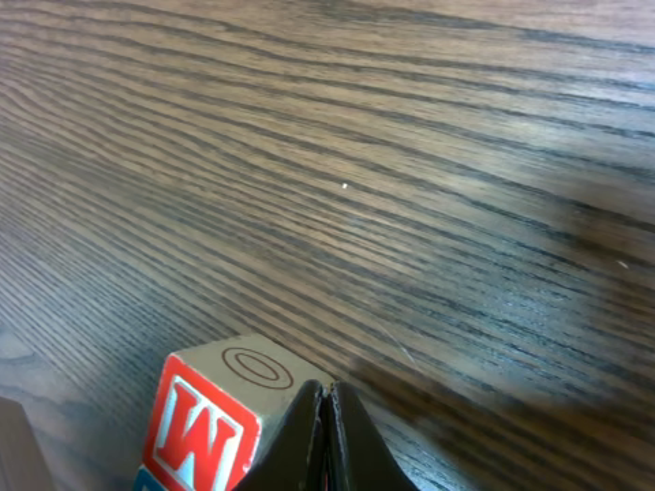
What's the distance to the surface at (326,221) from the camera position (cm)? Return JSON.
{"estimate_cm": 11.3}
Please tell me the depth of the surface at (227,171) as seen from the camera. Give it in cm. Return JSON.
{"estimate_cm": 13.2}
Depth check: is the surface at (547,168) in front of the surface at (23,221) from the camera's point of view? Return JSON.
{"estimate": true}
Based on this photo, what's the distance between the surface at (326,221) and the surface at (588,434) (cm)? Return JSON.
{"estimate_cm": 7.1}
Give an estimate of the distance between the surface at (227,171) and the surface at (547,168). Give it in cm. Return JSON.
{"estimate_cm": 8.6}
